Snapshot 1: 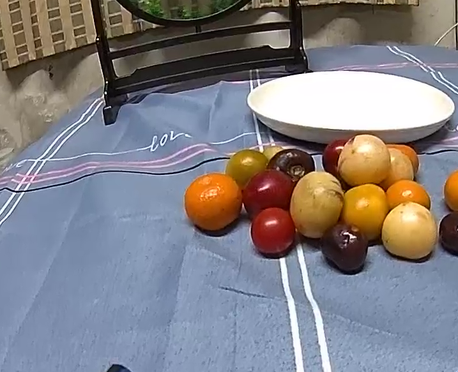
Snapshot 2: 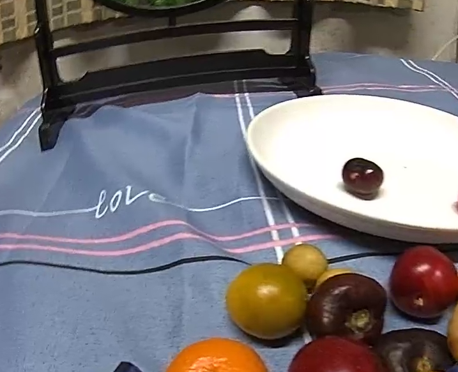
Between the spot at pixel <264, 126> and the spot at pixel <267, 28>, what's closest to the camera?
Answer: the spot at pixel <264, 126>
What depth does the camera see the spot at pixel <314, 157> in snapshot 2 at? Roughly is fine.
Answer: 35 centimetres
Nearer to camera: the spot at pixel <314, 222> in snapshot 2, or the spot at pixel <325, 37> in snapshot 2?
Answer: the spot at pixel <314, 222> in snapshot 2
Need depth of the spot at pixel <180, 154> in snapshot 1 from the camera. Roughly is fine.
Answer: 44 centimetres
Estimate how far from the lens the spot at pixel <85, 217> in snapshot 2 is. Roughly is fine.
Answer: 29 centimetres
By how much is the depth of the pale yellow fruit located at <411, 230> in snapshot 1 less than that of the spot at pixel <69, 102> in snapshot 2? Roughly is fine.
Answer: 27 centimetres
